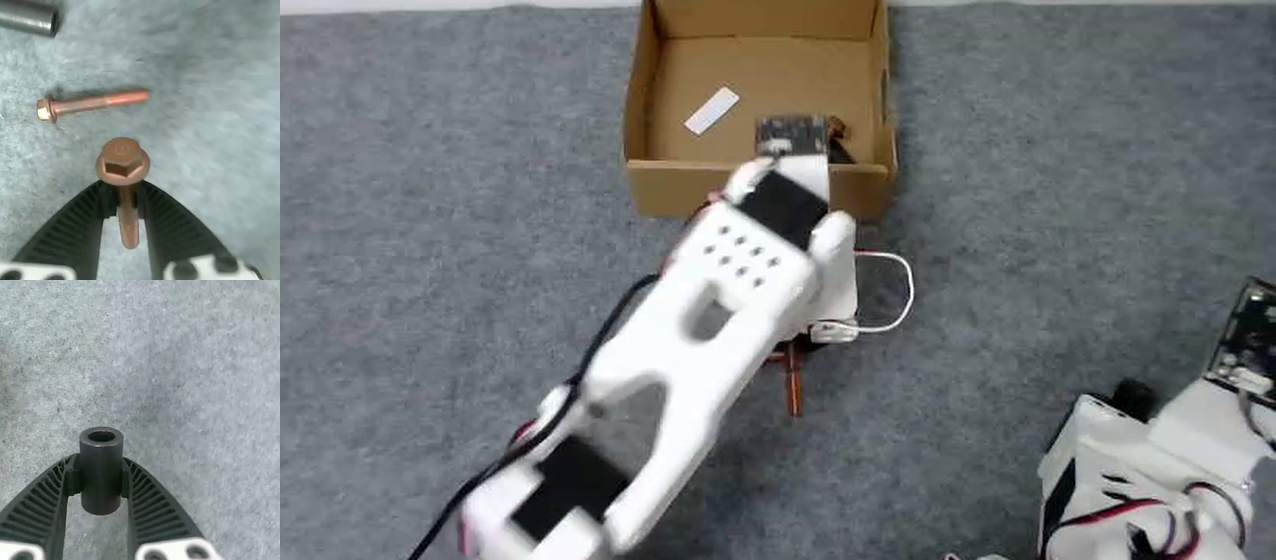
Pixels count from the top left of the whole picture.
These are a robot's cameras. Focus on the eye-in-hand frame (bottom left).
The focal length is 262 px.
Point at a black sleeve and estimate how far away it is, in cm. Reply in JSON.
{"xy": [101, 466], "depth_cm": 11.3}
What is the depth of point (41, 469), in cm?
28.9
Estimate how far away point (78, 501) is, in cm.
27.9
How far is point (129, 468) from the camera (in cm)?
11.9
